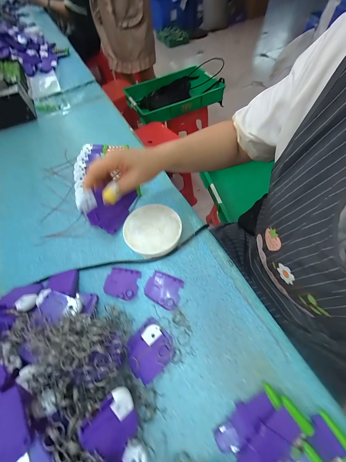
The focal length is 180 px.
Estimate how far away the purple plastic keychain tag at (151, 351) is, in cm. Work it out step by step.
Edge pixels: (168, 333), (131, 370)
Physical size ≈ 7.4 cm
Size in the image = √((168 − 131)² + (370 − 333)²) = 52 px
Distance = focal length × physical size ÷ size in the image = 180 × 7.4 ÷ 52 = 25.6 cm
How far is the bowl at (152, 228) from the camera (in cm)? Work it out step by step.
Edge pixels: (122, 230), (182, 230)
Physical size ≈ 11.5 cm
Size in the image = 182 − 122 = 60 px
Distance = focal length × physical size ÷ size in the image = 180 × 11.5 ÷ 60 = 34.5 cm
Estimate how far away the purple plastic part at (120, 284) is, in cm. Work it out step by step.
Edge pixels: (105, 281), (138, 288)
Physical size ≈ 5.9 cm
Size in the image = √((138 − 105)² + (288 − 281)²) = 34 px
Distance = focal length × physical size ÷ size in the image = 180 × 5.9 ÷ 34 = 31.2 cm
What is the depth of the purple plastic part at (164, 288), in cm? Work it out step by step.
Edge pixels: (146, 284), (179, 298)
Physical size ≈ 6.1 cm
Size in the image = √((179 − 146)² + (298 − 284)²) = 36 px
Distance = focal length × physical size ÷ size in the image = 180 × 6.1 ÷ 36 = 30.5 cm
